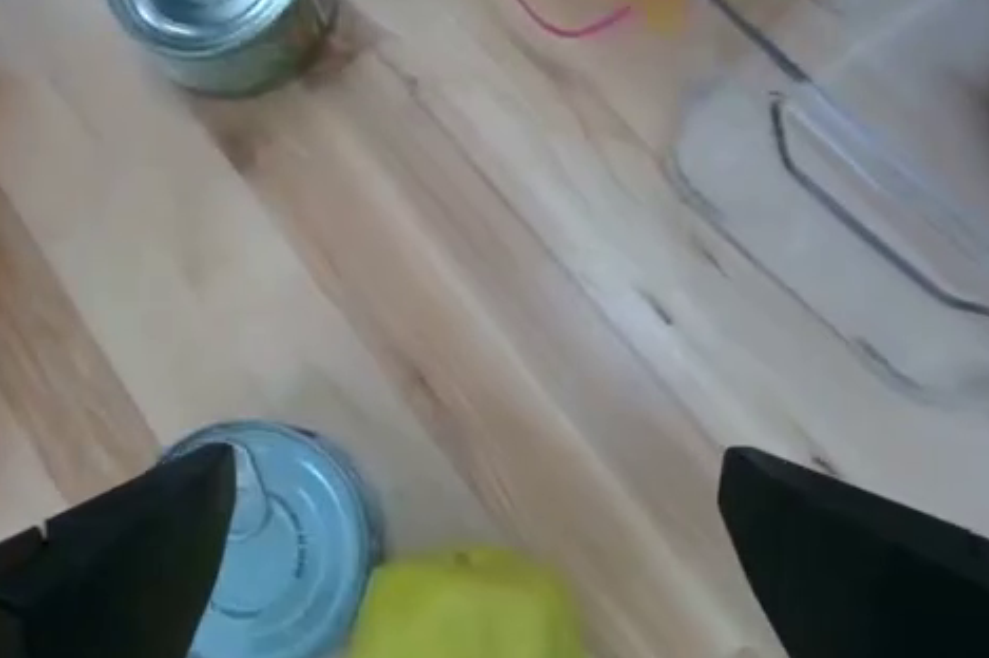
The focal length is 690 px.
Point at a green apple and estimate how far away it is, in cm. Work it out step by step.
Location: (467, 646)
Endpoints: (353, 639), (580, 639)
Span in pixels = 580 - 353 = 227 px
Physical span: about 6.3 cm
Distance = focal length * physical span / span in pixels = 690 * 6.3 / 227 = 19.1 cm
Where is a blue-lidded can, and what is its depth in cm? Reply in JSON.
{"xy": [268, 547], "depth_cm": 22.6}
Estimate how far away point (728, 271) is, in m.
0.25
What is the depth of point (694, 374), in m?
0.24
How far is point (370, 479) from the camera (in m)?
0.25
